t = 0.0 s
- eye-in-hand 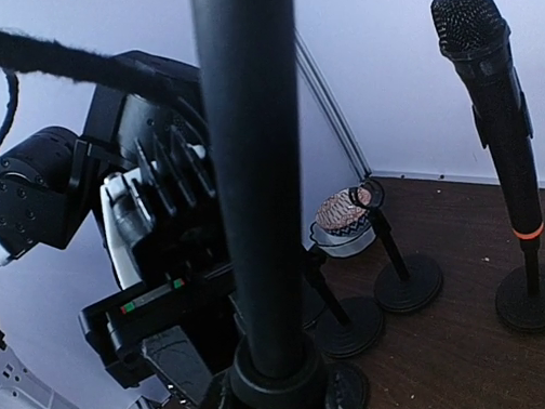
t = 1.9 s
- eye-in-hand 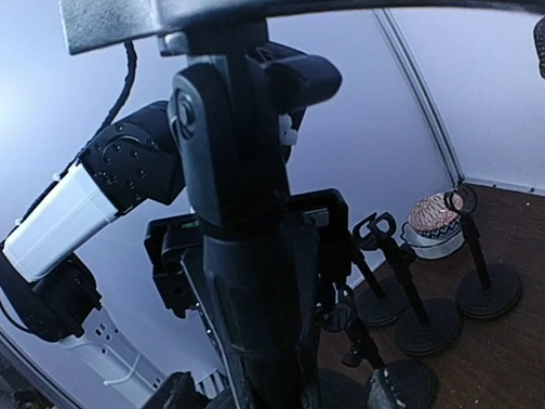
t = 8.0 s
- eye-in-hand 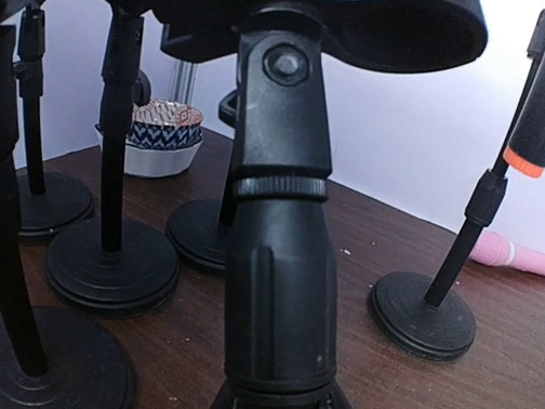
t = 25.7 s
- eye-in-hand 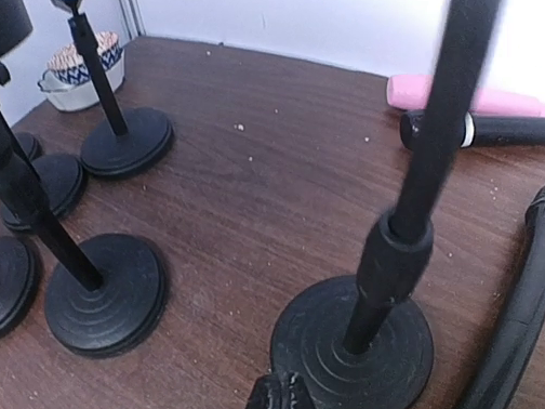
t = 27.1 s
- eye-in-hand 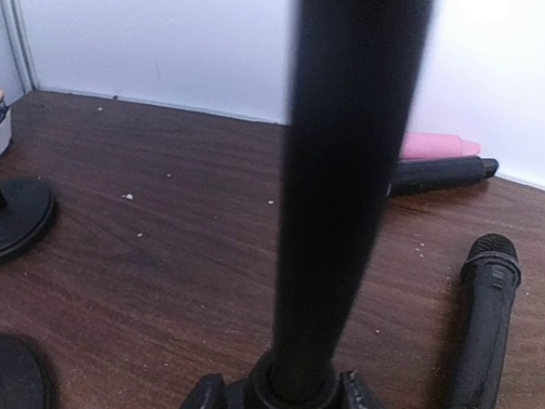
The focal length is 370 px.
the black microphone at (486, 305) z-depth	217 millimetres
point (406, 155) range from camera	384 millimetres
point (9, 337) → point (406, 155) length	409 millimetres
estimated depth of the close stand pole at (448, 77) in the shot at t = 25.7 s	76 millimetres
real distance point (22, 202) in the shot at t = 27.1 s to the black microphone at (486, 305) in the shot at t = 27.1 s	406 millimetres
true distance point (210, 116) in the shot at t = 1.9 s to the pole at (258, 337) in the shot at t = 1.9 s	62 millimetres
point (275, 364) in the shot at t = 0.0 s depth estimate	68 millimetres
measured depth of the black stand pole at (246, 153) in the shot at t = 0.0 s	42 millimetres
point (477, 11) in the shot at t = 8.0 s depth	76 millimetres
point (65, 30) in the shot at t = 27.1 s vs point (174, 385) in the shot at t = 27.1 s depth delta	275 millimetres
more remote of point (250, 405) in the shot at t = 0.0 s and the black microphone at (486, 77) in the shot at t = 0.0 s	the black microphone at (486, 77) in the shot at t = 0.0 s
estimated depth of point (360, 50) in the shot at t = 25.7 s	478 millimetres
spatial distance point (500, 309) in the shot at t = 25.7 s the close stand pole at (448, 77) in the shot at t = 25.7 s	213 millimetres
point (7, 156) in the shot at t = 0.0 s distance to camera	173 millimetres
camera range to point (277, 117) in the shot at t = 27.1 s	479 millimetres
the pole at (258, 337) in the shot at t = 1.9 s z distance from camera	98 millimetres
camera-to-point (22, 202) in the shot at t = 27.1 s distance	301 millimetres
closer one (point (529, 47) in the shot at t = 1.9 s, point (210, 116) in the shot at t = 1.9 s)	point (210, 116) in the shot at t = 1.9 s
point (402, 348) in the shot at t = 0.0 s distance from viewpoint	462 millimetres
